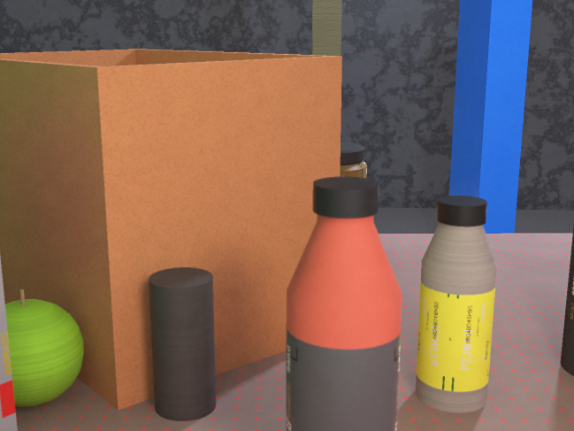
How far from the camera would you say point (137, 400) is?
0.49 meters

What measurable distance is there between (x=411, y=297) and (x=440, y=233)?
0.23 meters

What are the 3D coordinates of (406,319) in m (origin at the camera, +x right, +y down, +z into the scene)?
(0.101, 0.088, 0.638)

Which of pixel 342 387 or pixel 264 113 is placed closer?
pixel 342 387

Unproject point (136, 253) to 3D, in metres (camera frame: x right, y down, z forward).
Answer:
(-0.095, 0.024, 0.472)

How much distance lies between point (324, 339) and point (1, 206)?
362 millimetres

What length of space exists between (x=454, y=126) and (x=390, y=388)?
2.26 meters

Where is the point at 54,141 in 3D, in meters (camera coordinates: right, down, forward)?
(-0.155, -0.050, 0.493)

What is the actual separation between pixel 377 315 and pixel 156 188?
0.20m

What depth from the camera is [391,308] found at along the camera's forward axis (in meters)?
0.34

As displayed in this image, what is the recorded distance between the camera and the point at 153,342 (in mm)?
469

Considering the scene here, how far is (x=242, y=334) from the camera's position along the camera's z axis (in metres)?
0.54

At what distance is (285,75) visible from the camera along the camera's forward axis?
525 mm

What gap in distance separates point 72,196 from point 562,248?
0.57m

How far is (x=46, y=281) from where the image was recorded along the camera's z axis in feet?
1.79

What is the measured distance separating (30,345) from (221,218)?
14.9 centimetres

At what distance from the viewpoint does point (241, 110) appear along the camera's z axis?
0.51 metres

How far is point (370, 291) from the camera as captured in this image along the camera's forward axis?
33.3 centimetres

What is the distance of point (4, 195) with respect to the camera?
582 mm
